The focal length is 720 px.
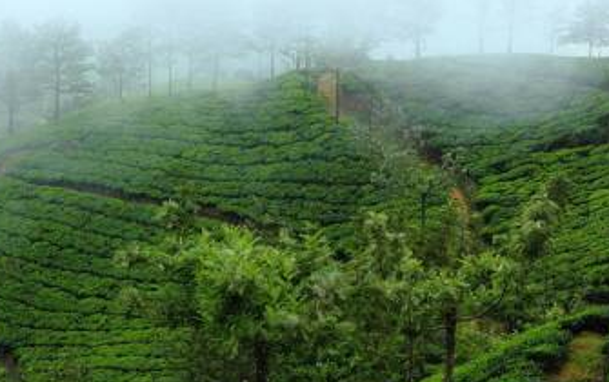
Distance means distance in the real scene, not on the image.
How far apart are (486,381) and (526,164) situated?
41.5 meters

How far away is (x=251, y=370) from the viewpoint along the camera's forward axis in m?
31.3

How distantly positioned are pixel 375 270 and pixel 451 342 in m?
2.94

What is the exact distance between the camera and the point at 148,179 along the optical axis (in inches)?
2934

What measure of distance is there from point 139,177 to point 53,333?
25076 mm

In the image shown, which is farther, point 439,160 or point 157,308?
point 439,160

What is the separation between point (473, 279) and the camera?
66.4 ft

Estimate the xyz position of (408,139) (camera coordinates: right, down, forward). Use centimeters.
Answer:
(1033, -509, 7196)

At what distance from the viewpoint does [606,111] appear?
227 ft

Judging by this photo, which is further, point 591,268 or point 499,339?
point 591,268

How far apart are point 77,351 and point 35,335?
492 centimetres

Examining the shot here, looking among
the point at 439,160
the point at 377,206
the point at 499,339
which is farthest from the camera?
the point at 439,160

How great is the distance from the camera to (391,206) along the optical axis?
60463mm

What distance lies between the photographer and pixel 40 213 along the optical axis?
7061 cm

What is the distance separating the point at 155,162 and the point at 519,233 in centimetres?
6245

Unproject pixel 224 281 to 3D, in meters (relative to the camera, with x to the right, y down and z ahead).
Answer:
(-1.39, 1.57, 12.52)

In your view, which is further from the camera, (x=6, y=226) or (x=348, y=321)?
(x=6, y=226)

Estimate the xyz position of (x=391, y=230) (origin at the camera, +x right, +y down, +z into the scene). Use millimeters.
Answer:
(2838, 1279, 23301)

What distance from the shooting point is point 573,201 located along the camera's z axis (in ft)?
176

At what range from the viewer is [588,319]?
27.0m

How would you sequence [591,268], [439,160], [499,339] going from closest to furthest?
[499,339]
[591,268]
[439,160]

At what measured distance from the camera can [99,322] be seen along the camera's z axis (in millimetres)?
54312

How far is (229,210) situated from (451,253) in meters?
46.1
